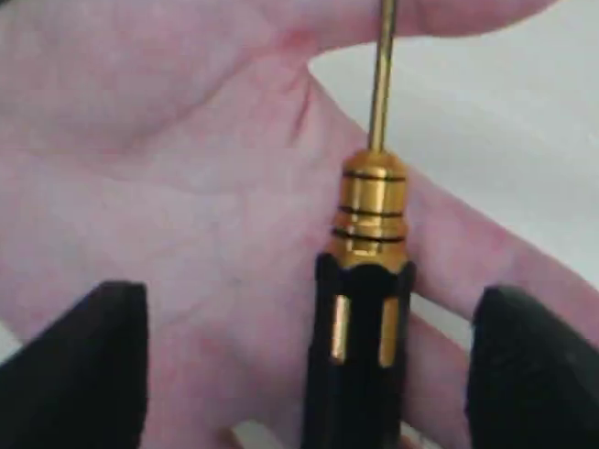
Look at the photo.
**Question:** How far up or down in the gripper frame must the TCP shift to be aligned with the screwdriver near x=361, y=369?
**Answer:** 1.3 cm down

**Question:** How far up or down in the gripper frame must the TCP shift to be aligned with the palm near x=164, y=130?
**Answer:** 2.1 cm up

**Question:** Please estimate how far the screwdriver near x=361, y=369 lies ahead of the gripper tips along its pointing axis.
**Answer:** 1.2 cm

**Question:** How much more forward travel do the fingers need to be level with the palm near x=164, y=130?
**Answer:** 3.5 cm

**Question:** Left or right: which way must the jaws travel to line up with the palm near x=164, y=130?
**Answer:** left

